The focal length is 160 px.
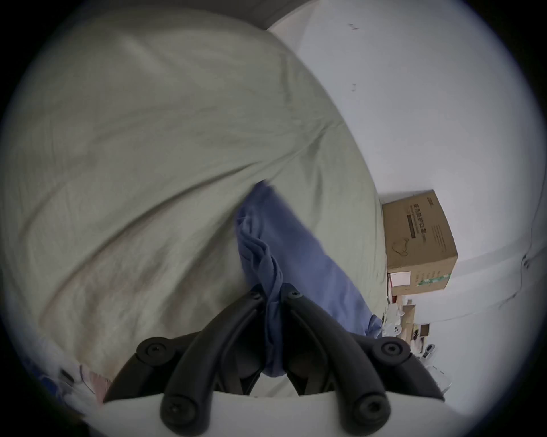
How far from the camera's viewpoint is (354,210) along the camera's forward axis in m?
0.428

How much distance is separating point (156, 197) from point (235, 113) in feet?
0.452

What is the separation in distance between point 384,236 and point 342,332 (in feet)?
3.638

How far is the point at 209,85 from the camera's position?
0.143 meters

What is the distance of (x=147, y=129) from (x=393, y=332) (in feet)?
4.060

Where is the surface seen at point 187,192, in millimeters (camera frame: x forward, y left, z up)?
(113, 66, 21)

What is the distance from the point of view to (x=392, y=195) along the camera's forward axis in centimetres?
107.5

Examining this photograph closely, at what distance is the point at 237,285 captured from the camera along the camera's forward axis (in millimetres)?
129

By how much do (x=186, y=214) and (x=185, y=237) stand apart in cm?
1.7

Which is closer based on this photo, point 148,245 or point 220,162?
point 148,245

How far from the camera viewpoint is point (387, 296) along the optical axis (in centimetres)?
73.1

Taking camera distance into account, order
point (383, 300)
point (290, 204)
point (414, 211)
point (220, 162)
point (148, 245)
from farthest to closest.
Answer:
point (414, 211)
point (383, 300)
point (290, 204)
point (220, 162)
point (148, 245)

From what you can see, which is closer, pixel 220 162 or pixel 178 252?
pixel 178 252

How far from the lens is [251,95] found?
0.197 metres

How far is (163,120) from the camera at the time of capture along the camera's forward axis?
0.101 metres

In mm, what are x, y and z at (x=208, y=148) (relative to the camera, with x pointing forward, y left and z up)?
(133, 60, 65)

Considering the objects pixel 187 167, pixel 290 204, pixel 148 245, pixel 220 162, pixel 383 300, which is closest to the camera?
pixel 148 245

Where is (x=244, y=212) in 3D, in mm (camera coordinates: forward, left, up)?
(148, 27, 6)

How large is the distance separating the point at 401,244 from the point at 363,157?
0.649 metres

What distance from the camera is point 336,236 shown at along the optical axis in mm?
294

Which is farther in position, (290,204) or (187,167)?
(290,204)

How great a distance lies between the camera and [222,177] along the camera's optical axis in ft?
0.457

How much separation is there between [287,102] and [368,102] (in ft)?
2.621
